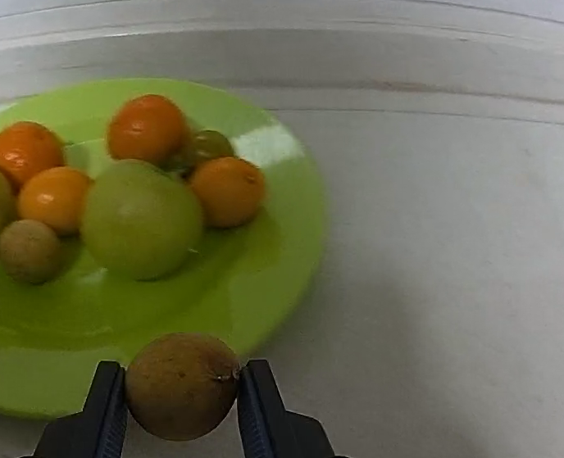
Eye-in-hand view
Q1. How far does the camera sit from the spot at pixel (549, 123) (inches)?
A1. 13.3 inches, roughly.

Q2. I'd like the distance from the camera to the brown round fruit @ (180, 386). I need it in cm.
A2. 10.6 centimeters from the camera.

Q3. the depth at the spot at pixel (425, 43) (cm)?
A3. Roughly 32.4 centimeters from the viewpoint.

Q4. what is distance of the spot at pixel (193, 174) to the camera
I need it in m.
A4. About 0.222 meters.

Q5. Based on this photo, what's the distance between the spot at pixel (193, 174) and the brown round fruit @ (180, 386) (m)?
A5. Best guess: 0.132 meters.

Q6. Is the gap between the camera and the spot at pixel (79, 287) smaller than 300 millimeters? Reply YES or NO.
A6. YES

